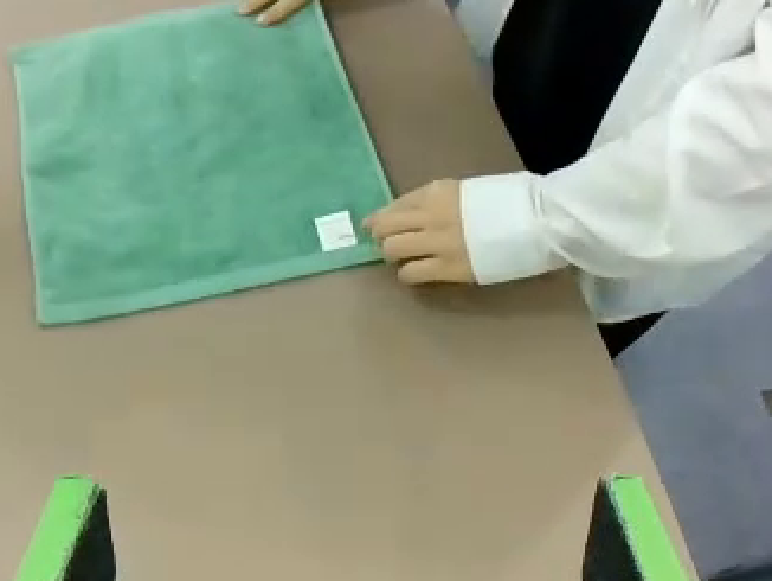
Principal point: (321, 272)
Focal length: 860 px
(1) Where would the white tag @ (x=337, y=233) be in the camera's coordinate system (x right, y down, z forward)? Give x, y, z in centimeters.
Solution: (1.1, -4.0, 76.8)
